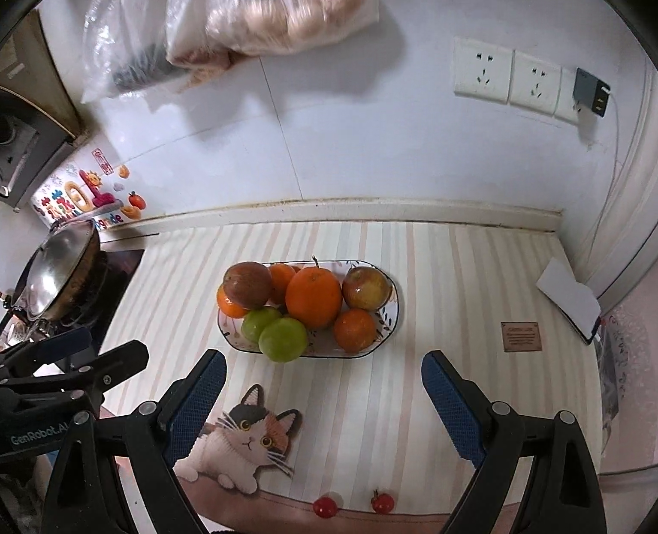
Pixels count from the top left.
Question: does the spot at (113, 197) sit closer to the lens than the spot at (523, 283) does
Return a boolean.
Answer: False

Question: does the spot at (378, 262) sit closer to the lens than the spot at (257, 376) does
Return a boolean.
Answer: False

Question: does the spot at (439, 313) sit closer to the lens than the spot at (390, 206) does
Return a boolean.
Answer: True

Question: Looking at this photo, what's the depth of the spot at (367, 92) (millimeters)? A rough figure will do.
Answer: The camera is 318 millimetres from the spot at (367, 92).

